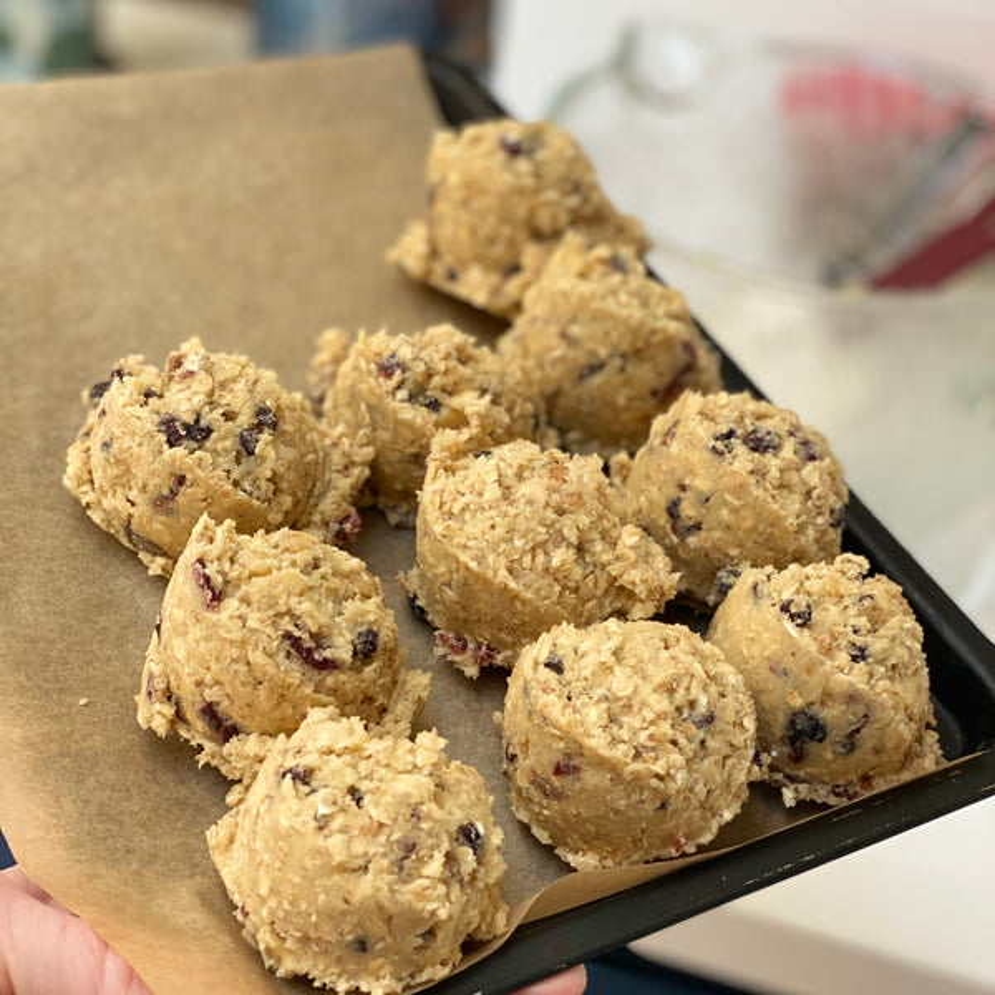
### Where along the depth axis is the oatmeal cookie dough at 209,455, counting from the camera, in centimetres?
About 38.8 cm

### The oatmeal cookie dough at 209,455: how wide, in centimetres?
About 5.8 cm

